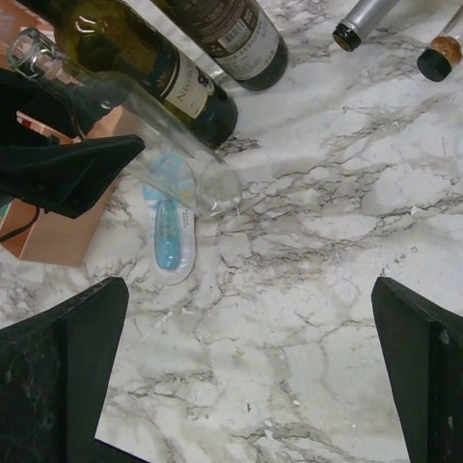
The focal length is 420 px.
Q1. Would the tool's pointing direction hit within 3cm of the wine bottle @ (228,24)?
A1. no

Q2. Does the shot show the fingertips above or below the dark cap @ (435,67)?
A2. The fingertips appear below the dark cap @ (435,67) in the shot.

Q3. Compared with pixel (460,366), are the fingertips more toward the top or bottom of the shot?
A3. The fingertips are closer to the top edge than pixel (460,366).

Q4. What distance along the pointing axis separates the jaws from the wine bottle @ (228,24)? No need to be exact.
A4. 32cm along the approach axis.

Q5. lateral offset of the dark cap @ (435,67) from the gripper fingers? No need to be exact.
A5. That's 14cm to the right.

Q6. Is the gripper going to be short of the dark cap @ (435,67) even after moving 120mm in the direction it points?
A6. yes

